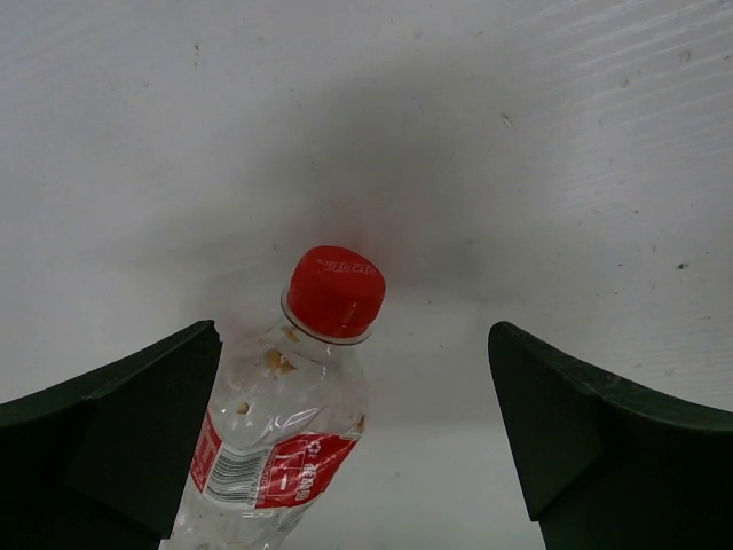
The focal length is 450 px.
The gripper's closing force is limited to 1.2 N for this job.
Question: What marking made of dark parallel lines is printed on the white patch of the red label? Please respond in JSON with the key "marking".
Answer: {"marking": "barcode"}

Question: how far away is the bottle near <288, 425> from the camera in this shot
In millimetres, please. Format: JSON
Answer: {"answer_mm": 155}

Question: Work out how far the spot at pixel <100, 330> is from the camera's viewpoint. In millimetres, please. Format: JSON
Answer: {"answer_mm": 215}

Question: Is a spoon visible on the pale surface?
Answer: No, there is no spoon visible on the pale surface.

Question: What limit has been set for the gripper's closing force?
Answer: The gripper's closing force is limited to 1.2 N.

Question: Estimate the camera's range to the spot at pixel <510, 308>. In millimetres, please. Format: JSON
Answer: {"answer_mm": 158}

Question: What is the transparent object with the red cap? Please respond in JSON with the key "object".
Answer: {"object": "plastic bottle"}

